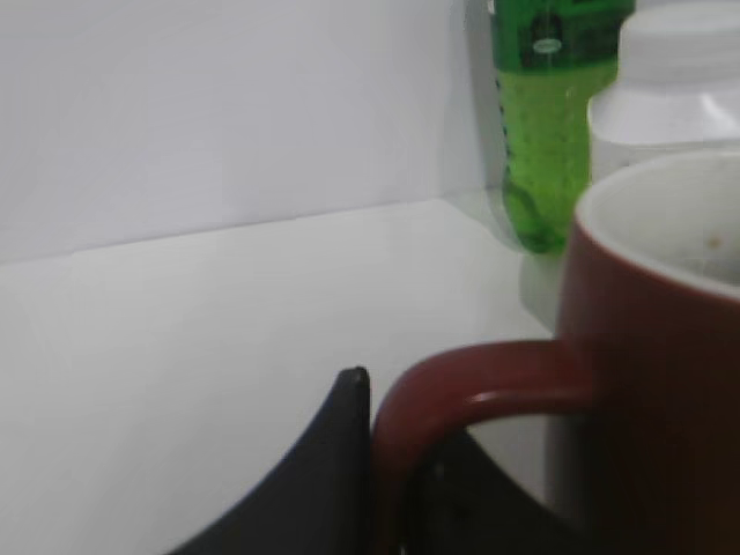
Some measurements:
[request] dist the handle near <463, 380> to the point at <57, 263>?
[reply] 390 mm
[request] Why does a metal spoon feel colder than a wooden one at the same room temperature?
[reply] Metal conducts heat away from your hand faster than wood does.
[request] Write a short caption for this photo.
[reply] Close-up of tabletop items beside a pale wall
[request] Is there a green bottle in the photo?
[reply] Yes, there is.
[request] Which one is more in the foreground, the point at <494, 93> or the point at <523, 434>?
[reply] The point at <523, 434>
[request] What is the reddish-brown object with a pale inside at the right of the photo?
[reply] A mug
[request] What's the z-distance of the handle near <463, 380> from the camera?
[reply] 81 mm
